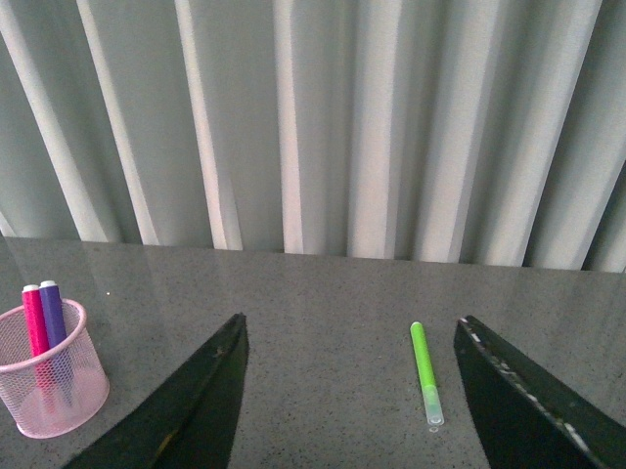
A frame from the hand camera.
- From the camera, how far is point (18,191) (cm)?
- I'd estimate 67.3 cm.
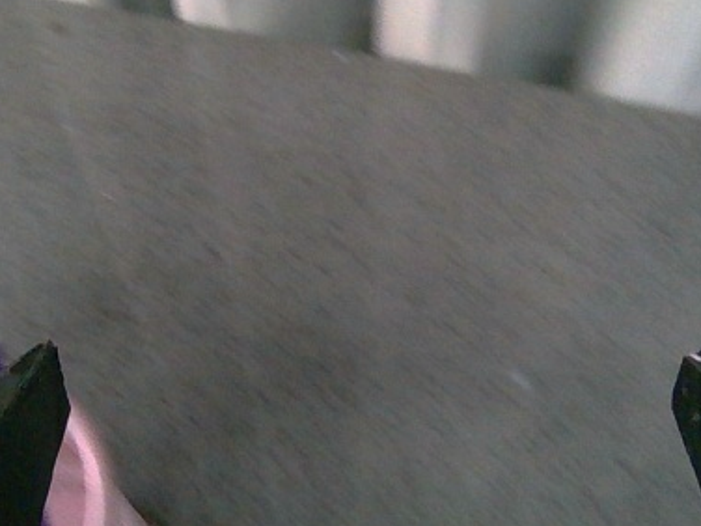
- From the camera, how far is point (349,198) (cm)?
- I'd estimate 36.7 cm.
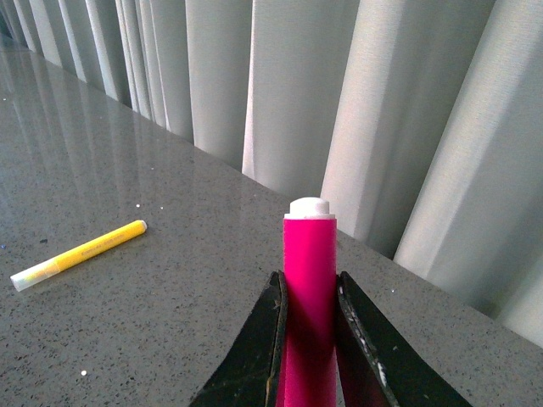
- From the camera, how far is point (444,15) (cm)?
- I'd estimate 29.9 cm.
